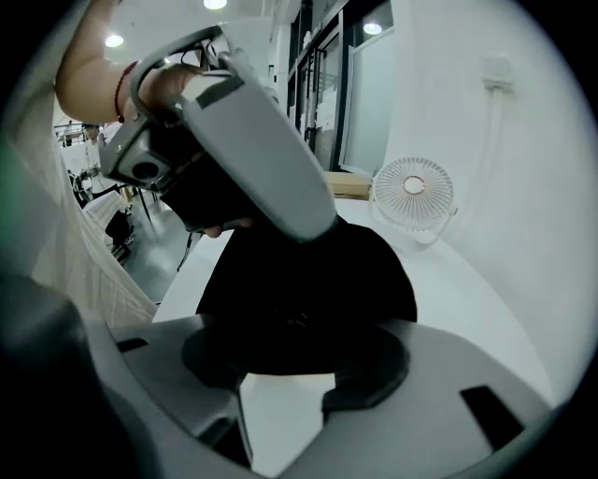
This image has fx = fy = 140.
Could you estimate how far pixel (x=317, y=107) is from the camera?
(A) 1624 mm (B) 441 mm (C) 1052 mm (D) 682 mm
(A) 1624 mm
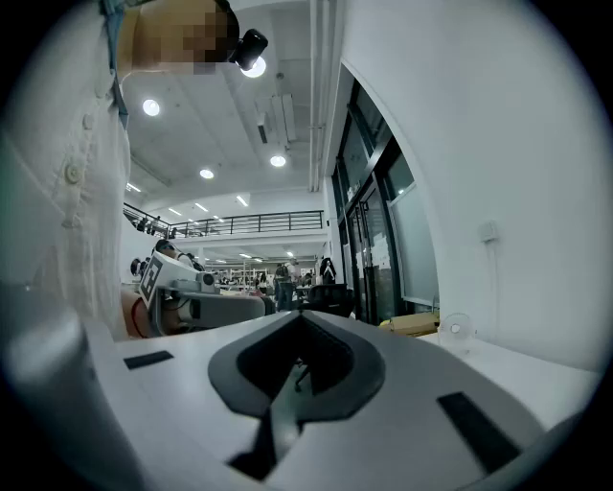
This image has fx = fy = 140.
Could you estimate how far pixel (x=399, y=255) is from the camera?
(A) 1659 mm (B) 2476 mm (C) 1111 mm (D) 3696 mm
(A) 1659 mm
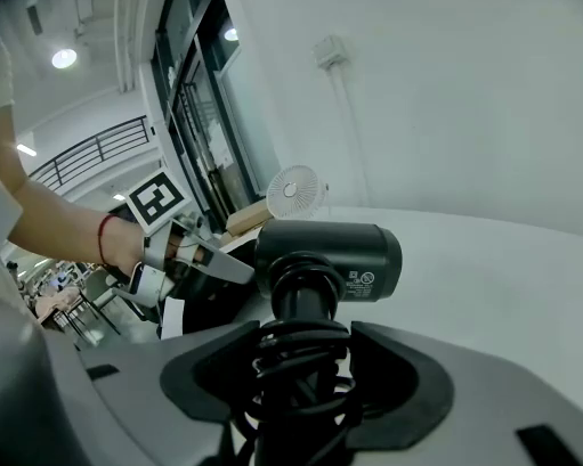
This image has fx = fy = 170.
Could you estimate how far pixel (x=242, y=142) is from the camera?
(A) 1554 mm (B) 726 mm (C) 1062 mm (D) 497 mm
(A) 1554 mm
